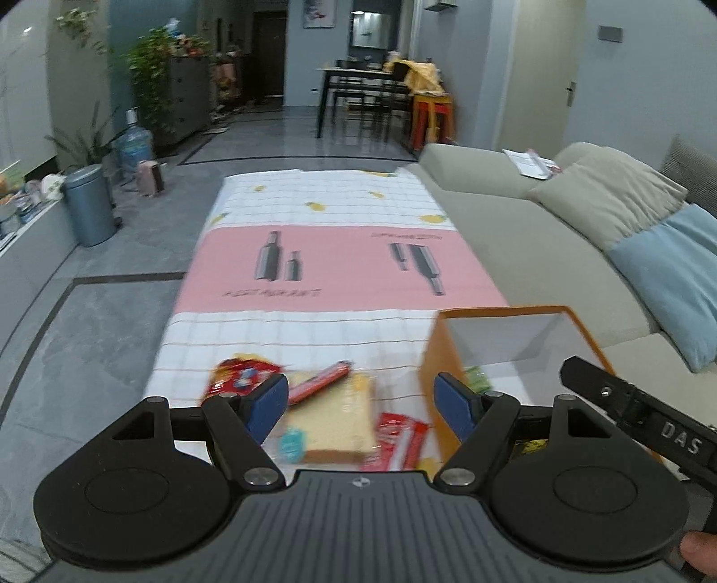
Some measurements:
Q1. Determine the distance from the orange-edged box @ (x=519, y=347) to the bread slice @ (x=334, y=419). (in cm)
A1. 28.0 cm.

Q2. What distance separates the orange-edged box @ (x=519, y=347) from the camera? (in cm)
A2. 44.2 cm.

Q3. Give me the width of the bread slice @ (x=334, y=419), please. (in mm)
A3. 95 mm.

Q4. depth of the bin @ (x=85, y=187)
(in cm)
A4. 113.6 cm.

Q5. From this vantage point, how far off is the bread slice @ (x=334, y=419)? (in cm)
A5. 34.6 cm.

